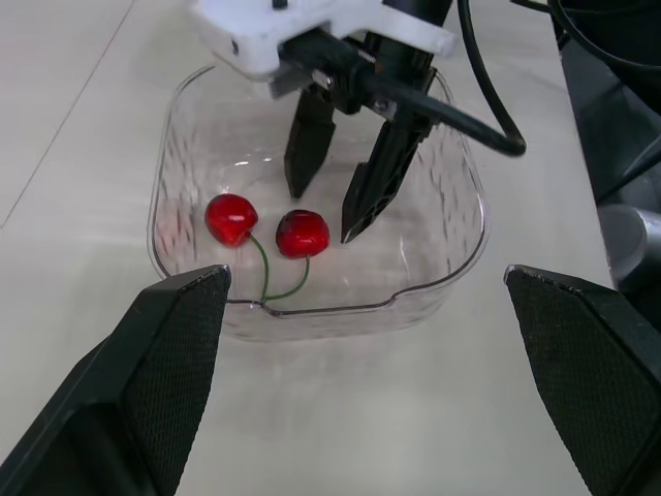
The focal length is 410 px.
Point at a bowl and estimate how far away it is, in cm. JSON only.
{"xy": [377, 283], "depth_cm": 24.5}
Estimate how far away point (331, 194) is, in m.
0.274
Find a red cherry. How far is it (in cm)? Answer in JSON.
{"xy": [230, 216], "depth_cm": 23.9}
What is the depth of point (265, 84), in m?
0.149
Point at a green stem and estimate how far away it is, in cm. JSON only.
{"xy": [290, 293], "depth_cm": 24.0}
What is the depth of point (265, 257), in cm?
25.2
